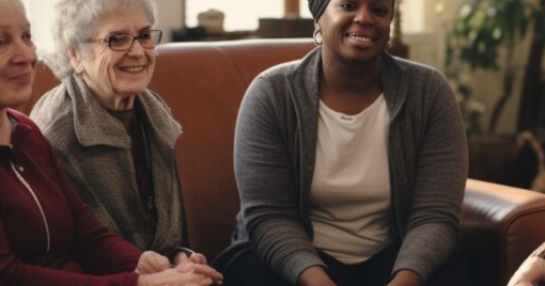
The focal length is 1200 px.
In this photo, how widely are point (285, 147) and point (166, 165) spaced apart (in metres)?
0.29

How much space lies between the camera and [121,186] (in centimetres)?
256

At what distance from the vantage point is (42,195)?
2.29 meters

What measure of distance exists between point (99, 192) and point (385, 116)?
2.23 ft

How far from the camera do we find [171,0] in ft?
17.4

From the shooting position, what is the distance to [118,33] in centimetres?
256

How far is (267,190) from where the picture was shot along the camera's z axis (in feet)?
8.81

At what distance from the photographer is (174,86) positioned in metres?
3.03

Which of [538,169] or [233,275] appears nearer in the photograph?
[233,275]

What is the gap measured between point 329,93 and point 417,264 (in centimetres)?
47

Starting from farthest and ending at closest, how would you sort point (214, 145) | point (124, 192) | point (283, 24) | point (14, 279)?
1. point (283, 24)
2. point (214, 145)
3. point (124, 192)
4. point (14, 279)

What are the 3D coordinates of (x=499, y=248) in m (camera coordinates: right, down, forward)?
(0.54, 0.25, 2.81)

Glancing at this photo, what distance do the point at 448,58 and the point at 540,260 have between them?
351 cm

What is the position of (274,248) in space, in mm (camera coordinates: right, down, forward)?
(4, 229, 2612)

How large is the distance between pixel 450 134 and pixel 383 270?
36 cm

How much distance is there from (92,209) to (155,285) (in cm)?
29

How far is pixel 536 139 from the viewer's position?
5735 mm

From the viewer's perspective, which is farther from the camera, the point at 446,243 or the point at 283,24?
the point at 283,24

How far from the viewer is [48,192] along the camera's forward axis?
2.31 meters

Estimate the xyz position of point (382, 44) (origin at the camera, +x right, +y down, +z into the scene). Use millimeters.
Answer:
(253, -229, 2757)

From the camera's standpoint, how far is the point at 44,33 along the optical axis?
524cm

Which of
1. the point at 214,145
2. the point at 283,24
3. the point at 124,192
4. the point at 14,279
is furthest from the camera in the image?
the point at 283,24

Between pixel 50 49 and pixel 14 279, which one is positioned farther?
pixel 50 49
